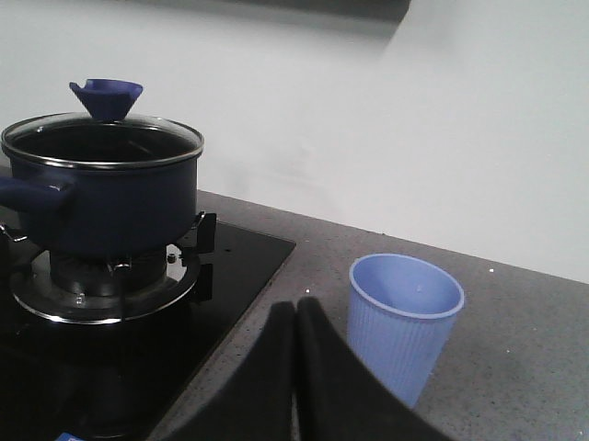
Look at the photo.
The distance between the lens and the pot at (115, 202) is 35.1 cm.
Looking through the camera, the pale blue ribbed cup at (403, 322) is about 28.9 cm away.
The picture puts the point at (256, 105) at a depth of 64.3 cm.
